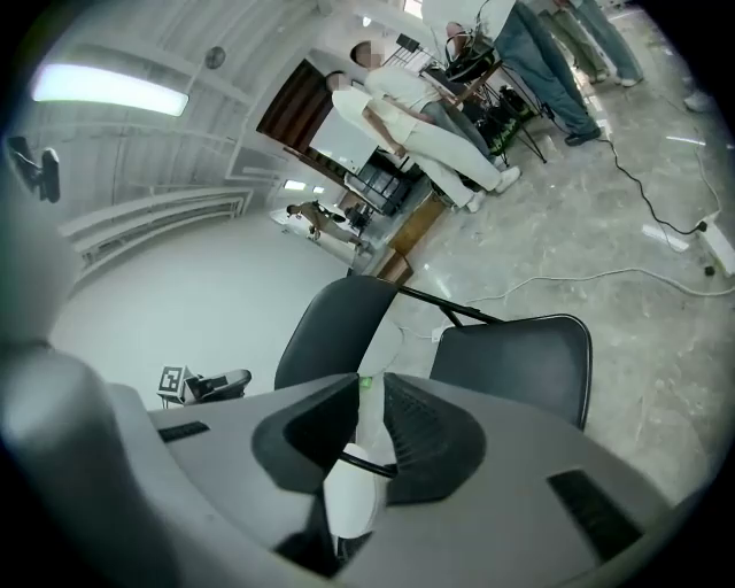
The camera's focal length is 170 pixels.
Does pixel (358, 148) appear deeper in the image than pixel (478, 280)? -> yep
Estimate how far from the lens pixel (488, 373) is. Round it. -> approximately 0.33 m
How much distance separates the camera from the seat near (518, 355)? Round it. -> approximately 0.29 m
